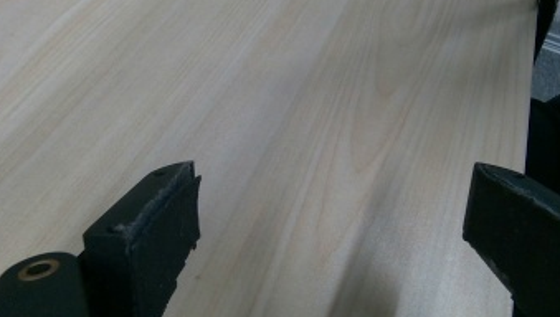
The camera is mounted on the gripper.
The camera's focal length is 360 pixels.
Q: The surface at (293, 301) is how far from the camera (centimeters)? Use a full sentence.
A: The camera sees the surface at (293, 301) at a depth of 12.2 centimeters.
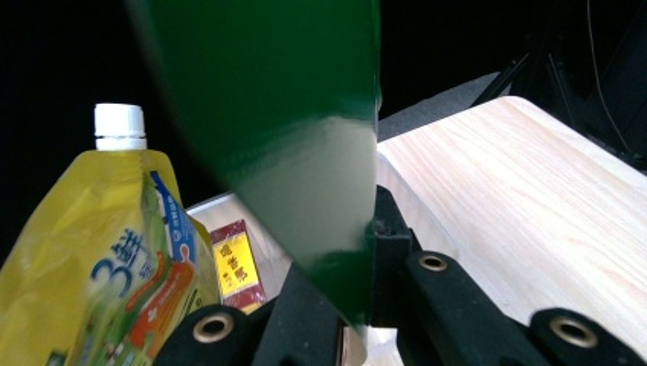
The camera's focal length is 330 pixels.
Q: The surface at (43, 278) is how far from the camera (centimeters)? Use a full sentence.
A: The camera sees the surface at (43, 278) at a depth of 12.5 centimeters.
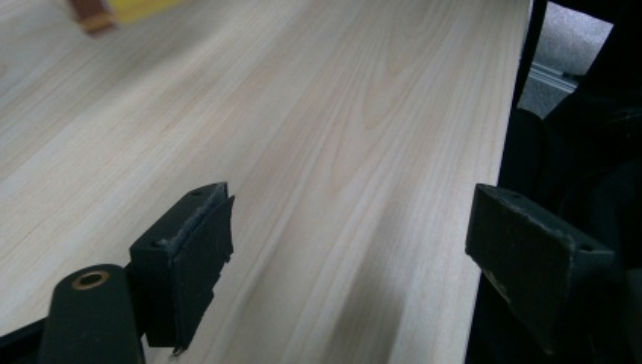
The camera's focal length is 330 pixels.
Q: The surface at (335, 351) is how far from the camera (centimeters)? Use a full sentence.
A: The camera sees the surface at (335, 351) at a depth of 11.6 centimeters.
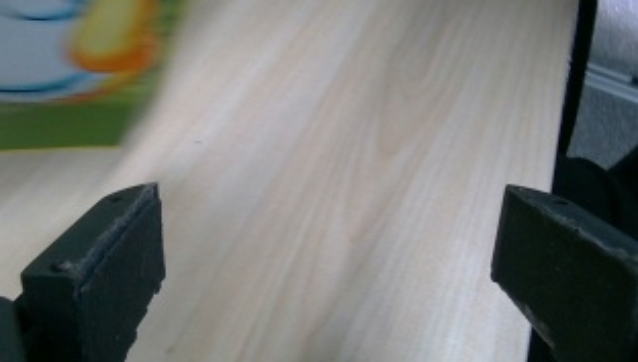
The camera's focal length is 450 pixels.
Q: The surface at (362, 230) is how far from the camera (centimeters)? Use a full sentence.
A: The camera sees the surface at (362, 230) at a depth of 16.9 centimeters.
